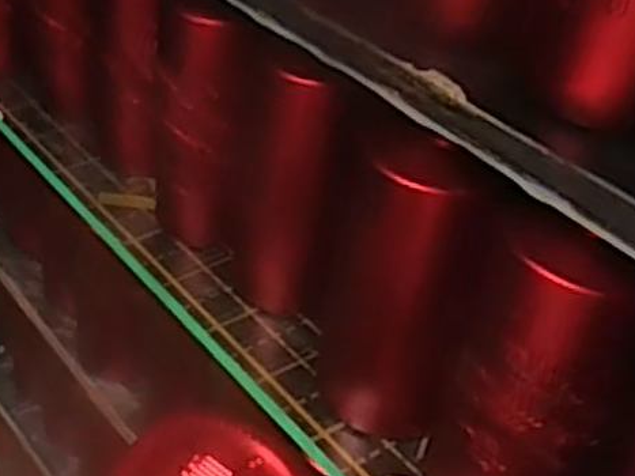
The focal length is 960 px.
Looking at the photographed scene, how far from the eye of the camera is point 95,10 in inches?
27.57

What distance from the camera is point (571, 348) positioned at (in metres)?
0.438

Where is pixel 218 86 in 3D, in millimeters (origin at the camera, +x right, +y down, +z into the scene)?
(-63, -95, 598)

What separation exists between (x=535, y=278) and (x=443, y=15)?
4.92 inches

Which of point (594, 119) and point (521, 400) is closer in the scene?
point (594, 119)

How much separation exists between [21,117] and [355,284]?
1.231ft

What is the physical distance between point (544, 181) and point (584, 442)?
144 millimetres

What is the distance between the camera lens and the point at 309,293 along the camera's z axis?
59.7cm

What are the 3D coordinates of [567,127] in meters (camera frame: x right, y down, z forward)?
(0.098, -0.044, 0.412)

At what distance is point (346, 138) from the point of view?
0.522 metres

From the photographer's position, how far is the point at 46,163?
734 millimetres

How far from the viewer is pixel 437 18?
45.8 centimetres

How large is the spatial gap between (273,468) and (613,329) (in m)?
0.154

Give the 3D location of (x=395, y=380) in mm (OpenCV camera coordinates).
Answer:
(40, 77, 534)

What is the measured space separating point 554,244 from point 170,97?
0.288m

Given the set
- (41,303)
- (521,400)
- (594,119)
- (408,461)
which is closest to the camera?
(594,119)

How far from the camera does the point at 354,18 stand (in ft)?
1.658

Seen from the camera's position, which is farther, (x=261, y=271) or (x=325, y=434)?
(x=261, y=271)

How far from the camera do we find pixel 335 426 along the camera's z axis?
559 millimetres

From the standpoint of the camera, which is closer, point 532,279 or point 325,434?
point 532,279

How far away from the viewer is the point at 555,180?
38.5 cm

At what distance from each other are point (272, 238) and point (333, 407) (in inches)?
4.52

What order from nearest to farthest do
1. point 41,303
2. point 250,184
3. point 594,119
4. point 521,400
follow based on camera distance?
point 594,119 < point 521,400 < point 250,184 < point 41,303
